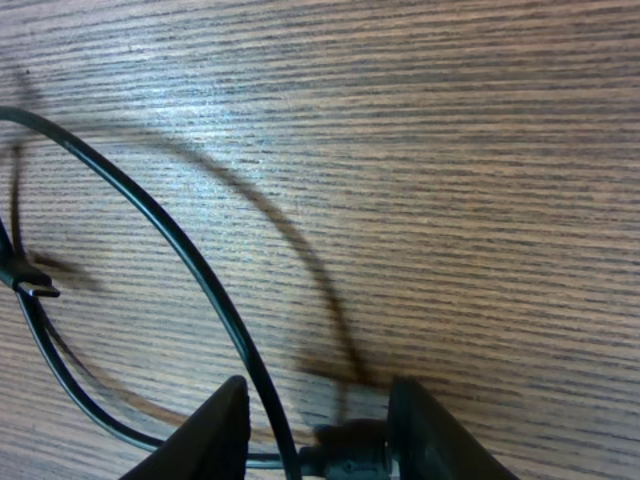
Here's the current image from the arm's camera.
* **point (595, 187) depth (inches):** 3.2
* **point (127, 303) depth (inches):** 4.8
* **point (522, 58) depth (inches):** 3.2
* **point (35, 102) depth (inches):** 4.8
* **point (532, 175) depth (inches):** 3.3
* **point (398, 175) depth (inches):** 3.6
